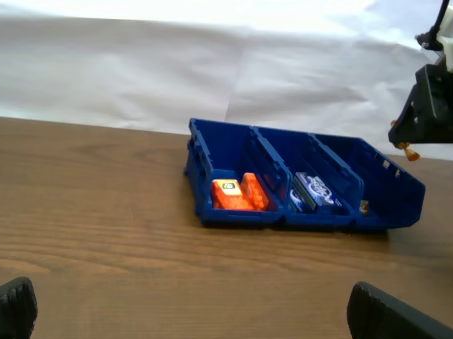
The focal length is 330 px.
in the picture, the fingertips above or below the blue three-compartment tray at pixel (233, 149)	Below.
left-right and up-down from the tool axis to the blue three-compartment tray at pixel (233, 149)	5 cm to the right, then 11 cm down.
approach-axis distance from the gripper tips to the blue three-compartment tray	42 cm.
